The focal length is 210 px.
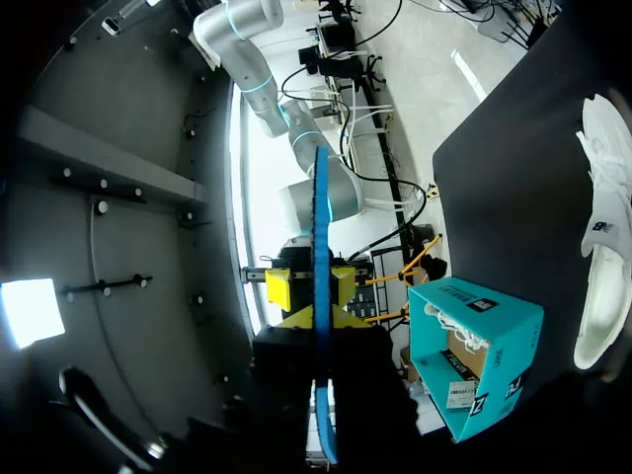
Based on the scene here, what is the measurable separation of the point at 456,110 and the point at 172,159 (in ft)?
12.317

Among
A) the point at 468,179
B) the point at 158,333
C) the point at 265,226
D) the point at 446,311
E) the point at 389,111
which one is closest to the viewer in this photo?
the point at 446,311

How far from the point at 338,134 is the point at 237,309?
10.905 feet

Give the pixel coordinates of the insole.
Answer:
[320, 216]

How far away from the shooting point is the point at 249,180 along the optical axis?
10.525 feet

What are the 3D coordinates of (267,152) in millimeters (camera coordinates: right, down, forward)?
(-896, -1325, 3206)

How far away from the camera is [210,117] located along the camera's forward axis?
10.431 feet

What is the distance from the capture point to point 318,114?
279.9 centimetres

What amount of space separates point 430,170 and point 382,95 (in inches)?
63.82

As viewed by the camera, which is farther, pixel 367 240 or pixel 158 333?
pixel 367 240

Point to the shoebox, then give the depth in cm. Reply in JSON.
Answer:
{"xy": [485, 327], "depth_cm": 22.9}

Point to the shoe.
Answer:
(603, 246)

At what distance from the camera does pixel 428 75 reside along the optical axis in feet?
4.361

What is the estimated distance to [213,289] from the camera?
3.046 metres

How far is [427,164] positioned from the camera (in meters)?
1.981

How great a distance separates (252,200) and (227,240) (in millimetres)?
751

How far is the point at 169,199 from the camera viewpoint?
7.869ft

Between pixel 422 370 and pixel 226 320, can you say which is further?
pixel 226 320

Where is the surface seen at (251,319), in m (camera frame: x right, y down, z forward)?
(-1.043, 1.306, 2.797)

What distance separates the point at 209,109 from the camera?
125.04 inches
